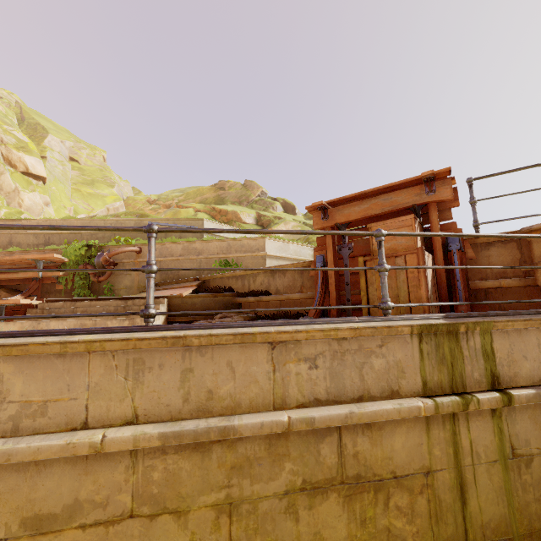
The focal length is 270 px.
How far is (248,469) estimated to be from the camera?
2109 millimetres

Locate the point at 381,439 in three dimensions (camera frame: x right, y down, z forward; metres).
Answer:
(0.95, 1.45, 2.32)

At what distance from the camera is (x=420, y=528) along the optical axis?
7.43 feet

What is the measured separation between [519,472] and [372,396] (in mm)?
1600

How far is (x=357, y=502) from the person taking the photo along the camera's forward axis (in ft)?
7.25

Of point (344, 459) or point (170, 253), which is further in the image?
point (170, 253)

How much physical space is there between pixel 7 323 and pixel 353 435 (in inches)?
267

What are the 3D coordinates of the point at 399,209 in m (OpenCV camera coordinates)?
(2.04, -0.97, 4.28)

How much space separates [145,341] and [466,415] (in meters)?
2.90

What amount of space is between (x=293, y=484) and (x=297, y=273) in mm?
3986

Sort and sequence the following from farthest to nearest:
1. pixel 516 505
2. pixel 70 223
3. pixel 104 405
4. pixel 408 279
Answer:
pixel 70 223, pixel 408 279, pixel 516 505, pixel 104 405

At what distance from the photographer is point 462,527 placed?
7.64 ft

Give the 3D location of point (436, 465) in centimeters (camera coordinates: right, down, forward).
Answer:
(145, 171, 237)

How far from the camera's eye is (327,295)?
5098mm

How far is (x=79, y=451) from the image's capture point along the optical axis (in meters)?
1.83

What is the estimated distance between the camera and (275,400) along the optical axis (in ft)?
7.28

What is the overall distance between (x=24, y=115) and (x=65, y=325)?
24992 millimetres

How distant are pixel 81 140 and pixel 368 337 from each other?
95.8ft

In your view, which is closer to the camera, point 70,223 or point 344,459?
point 344,459

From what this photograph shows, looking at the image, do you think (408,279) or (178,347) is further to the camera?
(408,279)

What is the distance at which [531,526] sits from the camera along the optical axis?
2.44 metres

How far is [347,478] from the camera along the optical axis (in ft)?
7.30

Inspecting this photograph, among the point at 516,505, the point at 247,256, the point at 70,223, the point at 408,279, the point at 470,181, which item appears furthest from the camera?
the point at 70,223
